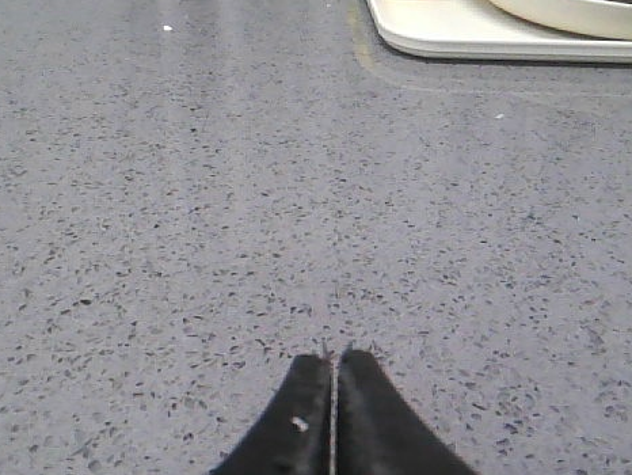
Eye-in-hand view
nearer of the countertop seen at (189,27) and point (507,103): point (507,103)
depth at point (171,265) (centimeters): 22
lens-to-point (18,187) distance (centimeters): 25
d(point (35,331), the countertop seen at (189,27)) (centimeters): 28
